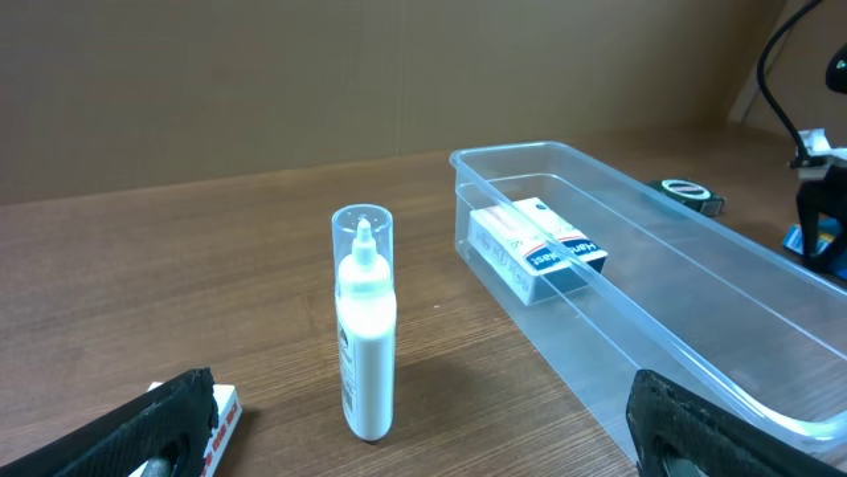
Q: Left or right: which way must the jaws travel to line up with the container at 702,310? Tell me briefly.
A: To reach the container at 702,310, the hand has to go right.
Q: Left or right: which way must the jaws travel to line up with the bottle at 365,302? Tell me briefly.
A: To reach the bottle at 365,302, the hand has to go left.
Q: Along the viewing direction, how far away is the container at 702,310? Report lengths in cm. Tell me briefly.
A: The distance from the camera to the container at 702,310 is 32.7 centimeters.
